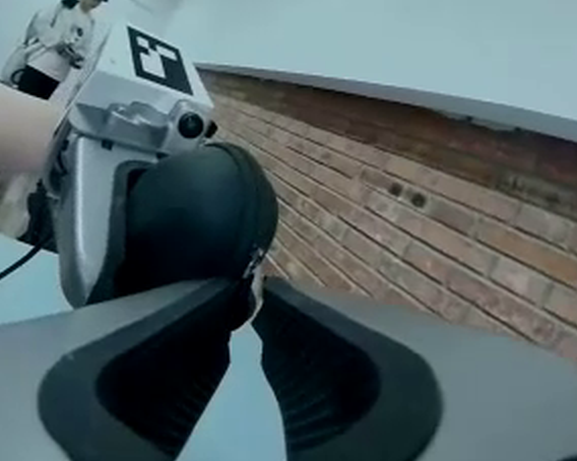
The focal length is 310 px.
Query: is pixel column 415, row 214 further away than 140cm from cam
A. Yes
B. No
Result: B
Query: Please report the distance between the lens and pixel column 147, row 189.
A. 11cm
B. 6cm
C. 23cm
Result: A
Query: Where along the depth axis is pixel column 401, row 41, counting from the camera?
A. 133cm
B. 74cm
Result: B
Query: Between pixel column 364, row 128 and pixel column 269, row 120, which is at greater depth?
A. pixel column 269, row 120
B. pixel column 364, row 128
Result: A
Query: Where along the depth axis is pixel column 88, row 281, counting from the camera?
A. 19cm
B. 11cm
Result: B
